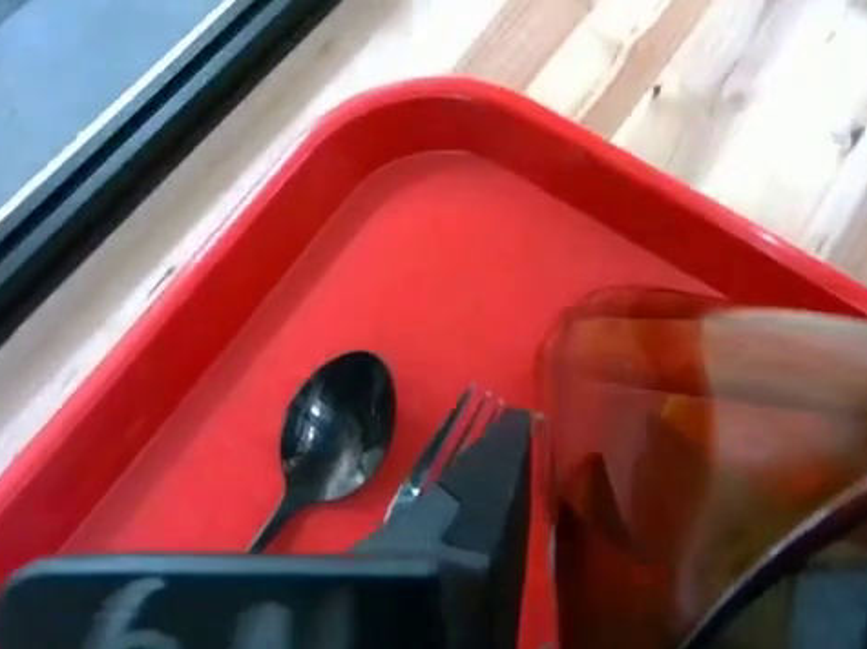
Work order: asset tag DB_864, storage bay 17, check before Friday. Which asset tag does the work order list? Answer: DB_864
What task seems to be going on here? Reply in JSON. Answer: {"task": "handling items on a tray with a gripper"}
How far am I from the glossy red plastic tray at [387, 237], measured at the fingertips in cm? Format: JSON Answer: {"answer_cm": 15.3}
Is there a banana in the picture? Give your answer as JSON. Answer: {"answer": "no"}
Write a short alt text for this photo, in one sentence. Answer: A gripper reaches over a red tray holding cutlery and a see-through brownish container.
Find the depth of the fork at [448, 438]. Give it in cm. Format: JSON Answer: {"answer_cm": 21.5}
